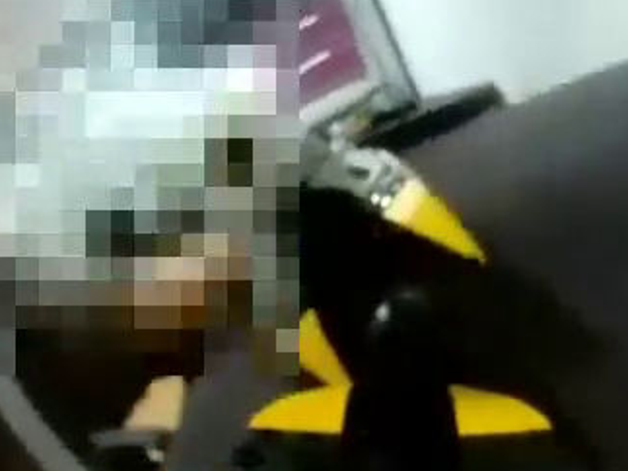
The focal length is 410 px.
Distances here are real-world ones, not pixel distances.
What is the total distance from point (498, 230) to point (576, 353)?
12.6 cm

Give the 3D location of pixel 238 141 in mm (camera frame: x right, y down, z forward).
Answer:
(-41, -48, 210)

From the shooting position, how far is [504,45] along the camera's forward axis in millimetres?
885

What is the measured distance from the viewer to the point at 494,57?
95.6 cm

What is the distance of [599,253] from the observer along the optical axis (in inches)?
5.89

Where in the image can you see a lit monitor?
[343,41]

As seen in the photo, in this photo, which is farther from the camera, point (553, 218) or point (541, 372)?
point (553, 218)

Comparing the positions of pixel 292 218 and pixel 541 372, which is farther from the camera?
pixel 292 218

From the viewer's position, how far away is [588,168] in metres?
0.236

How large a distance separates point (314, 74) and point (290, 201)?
1.849ft

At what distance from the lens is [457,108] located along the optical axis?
1.167 m

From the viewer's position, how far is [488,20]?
0.878m

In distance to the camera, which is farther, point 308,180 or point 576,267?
point 308,180

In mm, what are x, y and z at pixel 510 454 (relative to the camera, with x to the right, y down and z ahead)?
(38, 47, 70)

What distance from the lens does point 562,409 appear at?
0.314ft

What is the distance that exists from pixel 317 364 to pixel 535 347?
0.085 metres

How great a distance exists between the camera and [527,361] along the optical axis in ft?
0.401

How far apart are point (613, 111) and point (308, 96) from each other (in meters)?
0.543
